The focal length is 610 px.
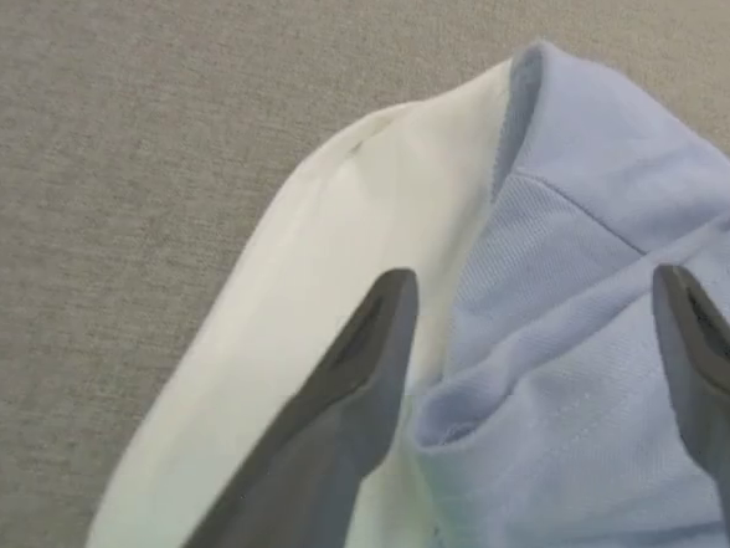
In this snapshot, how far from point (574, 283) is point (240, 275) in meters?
0.090

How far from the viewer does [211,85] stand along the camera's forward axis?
0.714 feet

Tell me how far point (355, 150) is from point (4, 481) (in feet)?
0.392

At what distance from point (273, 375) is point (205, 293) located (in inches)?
1.29

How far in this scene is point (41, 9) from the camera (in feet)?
0.759

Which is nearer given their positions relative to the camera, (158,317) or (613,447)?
(613,447)

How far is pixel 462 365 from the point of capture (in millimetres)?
148

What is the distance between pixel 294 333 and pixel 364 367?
0.079m

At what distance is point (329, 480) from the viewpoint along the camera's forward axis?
77 millimetres

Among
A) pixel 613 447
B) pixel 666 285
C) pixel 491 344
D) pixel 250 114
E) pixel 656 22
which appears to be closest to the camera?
pixel 666 285

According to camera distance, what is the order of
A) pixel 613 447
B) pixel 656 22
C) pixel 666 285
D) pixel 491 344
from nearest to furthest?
1. pixel 666 285
2. pixel 613 447
3. pixel 491 344
4. pixel 656 22

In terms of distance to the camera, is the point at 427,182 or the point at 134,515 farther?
the point at 427,182

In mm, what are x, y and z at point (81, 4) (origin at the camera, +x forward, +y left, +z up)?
(235, 99, 96)

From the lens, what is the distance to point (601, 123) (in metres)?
0.166

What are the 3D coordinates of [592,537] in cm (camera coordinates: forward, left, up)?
(12.8, -5.0, -5.9)

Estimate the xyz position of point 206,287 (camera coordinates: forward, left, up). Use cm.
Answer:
(17.8, 4.1, -0.3)

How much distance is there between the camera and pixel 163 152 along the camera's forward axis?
0.657ft

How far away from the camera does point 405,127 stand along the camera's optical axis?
0.193m

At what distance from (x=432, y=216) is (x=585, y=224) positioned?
0.154 feet

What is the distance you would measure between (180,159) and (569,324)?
0.128 metres

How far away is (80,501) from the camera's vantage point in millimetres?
150

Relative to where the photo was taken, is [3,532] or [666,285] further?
[3,532]

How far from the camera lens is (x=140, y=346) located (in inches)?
6.63
